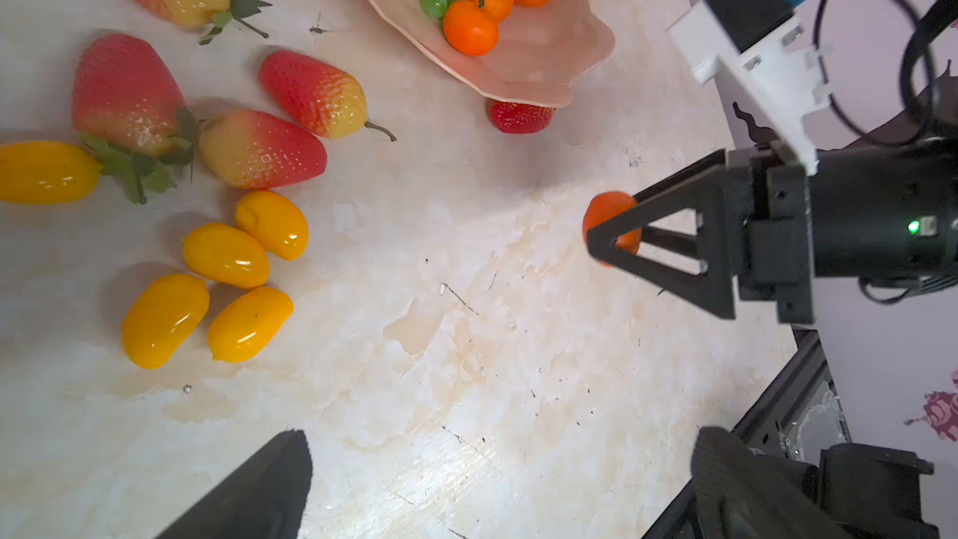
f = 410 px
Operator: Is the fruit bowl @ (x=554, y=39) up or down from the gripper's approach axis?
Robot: up
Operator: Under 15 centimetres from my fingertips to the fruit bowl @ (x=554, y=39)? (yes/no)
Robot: no
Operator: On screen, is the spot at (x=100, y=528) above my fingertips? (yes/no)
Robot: no
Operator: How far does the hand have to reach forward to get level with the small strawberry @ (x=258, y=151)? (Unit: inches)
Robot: 5.3
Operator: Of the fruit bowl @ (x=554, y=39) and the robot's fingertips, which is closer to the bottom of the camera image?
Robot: the robot's fingertips
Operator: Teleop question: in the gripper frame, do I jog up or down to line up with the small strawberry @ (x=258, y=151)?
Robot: up
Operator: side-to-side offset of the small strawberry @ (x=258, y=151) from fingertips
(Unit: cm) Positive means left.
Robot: 11.7
